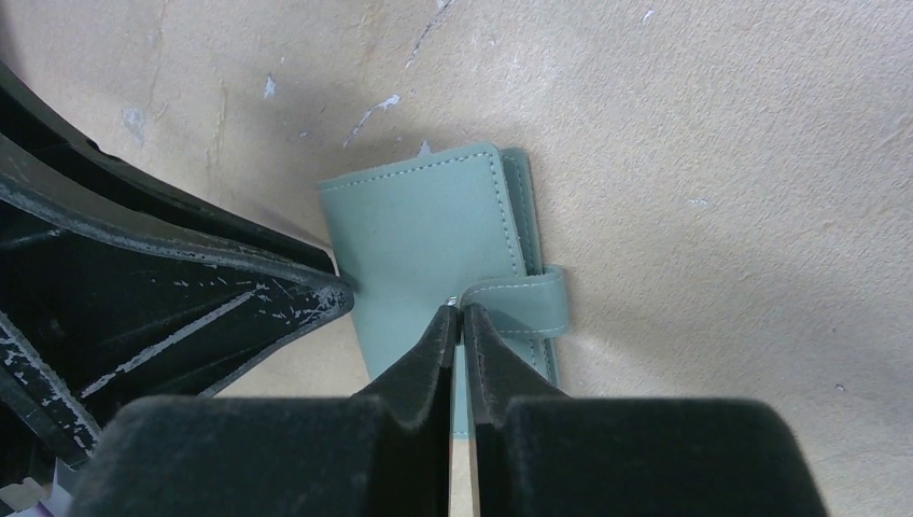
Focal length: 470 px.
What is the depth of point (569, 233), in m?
0.157
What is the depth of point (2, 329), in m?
0.097
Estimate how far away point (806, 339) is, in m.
0.140
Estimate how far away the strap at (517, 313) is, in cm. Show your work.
Actual size ~ 2.1 cm
Endpoints: (509, 277), (524, 338)
Apparent size = sqrt((524 - 509)**2 + (338 - 277)**2) = 63 px
Distance = focal length * actual size / apparent size = 470 * 2.1 / 63 = 15.7 cm
